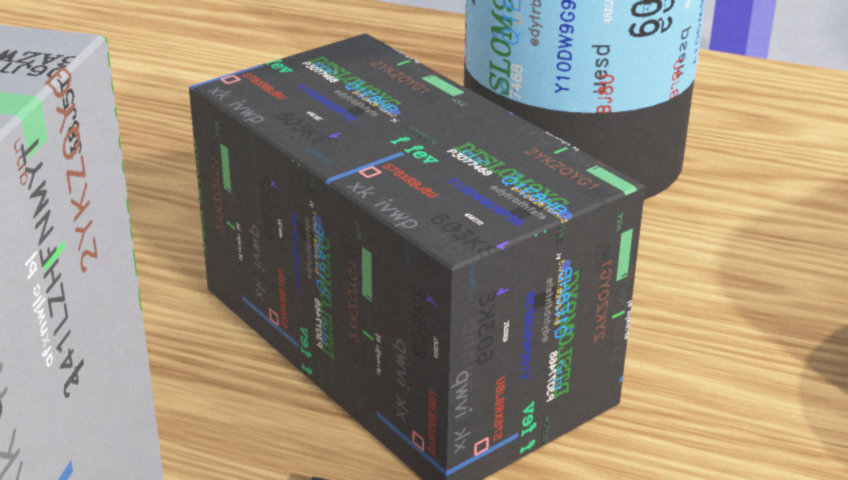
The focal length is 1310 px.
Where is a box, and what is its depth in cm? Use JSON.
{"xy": [417, 251], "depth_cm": 32.5}
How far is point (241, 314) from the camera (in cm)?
42.3
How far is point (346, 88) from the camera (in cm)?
39.7
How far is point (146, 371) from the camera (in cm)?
24.5
